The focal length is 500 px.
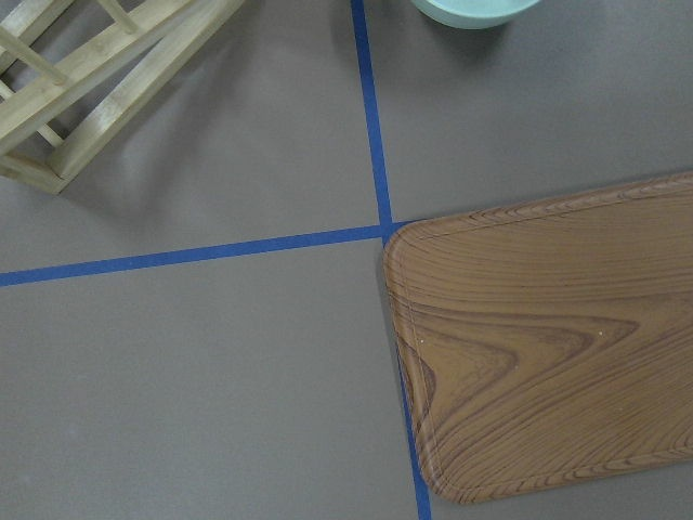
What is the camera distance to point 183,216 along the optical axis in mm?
401

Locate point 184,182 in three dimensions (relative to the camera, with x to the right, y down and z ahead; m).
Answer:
(-0.129, -0.064, 0.402)

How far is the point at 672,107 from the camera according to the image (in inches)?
15.83

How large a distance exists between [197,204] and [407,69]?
20.0 centimetres

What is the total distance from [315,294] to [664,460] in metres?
0.294

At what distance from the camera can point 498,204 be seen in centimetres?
40.0

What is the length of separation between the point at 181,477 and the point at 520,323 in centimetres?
28.7

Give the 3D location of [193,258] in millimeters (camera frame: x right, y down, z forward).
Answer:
(-122, -4, 399)

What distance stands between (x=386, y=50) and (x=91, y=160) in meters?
0.252

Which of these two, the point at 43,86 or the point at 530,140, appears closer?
the point at 43,86

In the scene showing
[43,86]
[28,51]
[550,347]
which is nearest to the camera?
[28,51]

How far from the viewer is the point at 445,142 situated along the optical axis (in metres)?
0.403

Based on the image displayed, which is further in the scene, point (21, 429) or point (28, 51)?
point (21, 429)

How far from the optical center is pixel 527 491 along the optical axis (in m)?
0.381

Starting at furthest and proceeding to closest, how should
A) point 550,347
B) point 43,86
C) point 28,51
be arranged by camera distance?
point 550,347 → point 43,86 → point 28,51

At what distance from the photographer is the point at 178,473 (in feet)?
1.282

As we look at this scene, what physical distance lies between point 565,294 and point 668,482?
0.169 metres

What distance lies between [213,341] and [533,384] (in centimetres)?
24.8

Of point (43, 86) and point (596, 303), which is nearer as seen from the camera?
point (43, 86)

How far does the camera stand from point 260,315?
39.7 cm

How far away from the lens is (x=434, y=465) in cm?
38.0

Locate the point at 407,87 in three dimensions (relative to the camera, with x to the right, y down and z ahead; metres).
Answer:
(0.049, -0.141, 0.405)

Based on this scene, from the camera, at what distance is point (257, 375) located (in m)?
0.395
